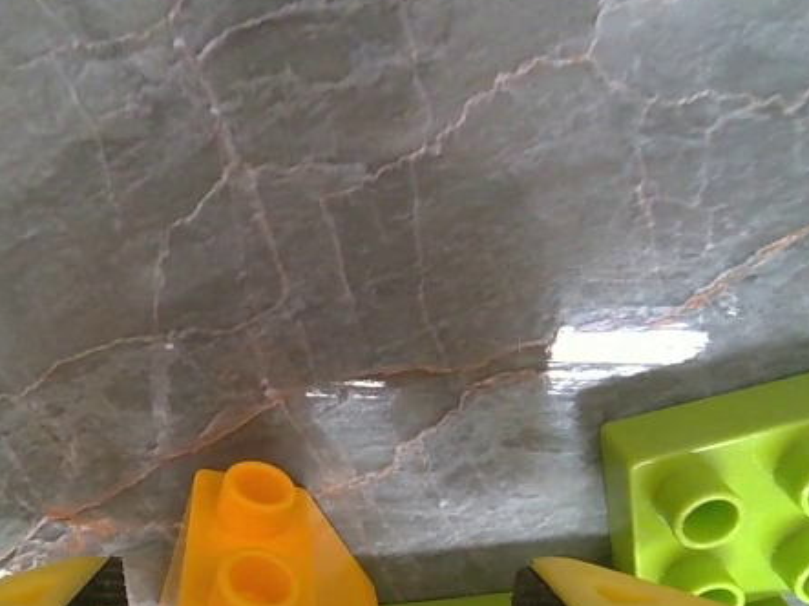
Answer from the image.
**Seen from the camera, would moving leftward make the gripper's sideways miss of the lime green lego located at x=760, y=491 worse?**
yes

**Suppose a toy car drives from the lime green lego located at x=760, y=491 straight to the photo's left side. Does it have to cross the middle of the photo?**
yes

